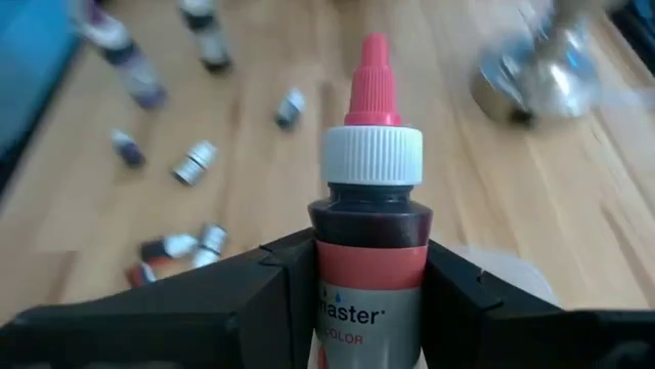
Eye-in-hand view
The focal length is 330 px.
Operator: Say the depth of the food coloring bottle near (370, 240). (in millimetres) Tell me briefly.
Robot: Looking through the camera, the food coloring bottle near (370, 240) is about 76 mm away.
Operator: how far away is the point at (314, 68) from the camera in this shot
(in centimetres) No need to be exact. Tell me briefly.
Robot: From the viewpoint of this photo, the point at (314, 68) is 41 cm away.
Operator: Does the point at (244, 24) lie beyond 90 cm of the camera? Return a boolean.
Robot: False
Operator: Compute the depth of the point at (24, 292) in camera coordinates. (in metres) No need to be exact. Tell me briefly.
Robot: The point at (24, 292) lies at roughly 0.28 m from the camera.
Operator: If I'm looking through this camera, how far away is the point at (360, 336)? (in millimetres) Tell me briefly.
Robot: From the lens, the point at (360, 336) is about 78 mm away.
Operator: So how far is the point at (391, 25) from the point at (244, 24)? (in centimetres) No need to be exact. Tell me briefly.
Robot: Measured point to point, the point at (391, 25) and the point at (244, 24) are 21 cm apart.
